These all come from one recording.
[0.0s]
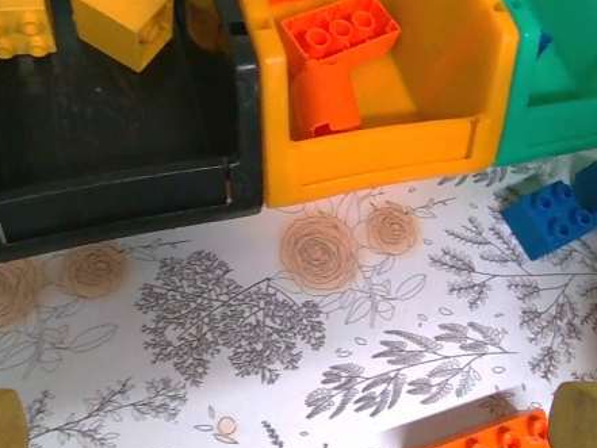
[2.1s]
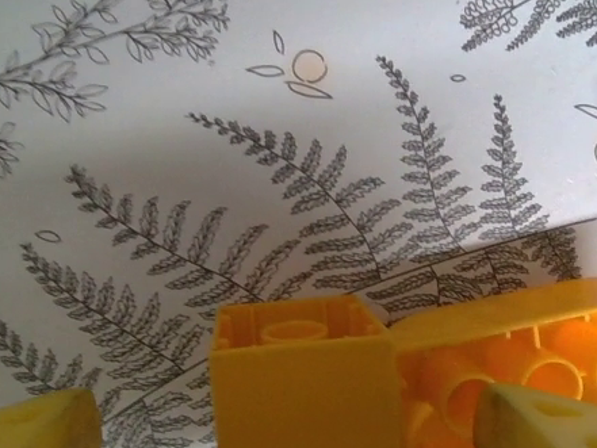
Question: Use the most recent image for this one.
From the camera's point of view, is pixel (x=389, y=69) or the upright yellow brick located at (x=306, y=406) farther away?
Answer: pixel (x=389, y=69)

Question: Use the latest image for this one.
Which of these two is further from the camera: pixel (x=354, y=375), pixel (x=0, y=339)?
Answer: pixel (x=0, y=339)

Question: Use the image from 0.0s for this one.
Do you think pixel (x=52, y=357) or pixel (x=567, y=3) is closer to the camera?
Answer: pixel (x=52, y=357)

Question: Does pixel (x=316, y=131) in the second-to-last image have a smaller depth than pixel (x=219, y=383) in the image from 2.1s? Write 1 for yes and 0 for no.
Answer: 0

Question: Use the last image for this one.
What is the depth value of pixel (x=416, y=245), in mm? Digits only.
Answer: 122

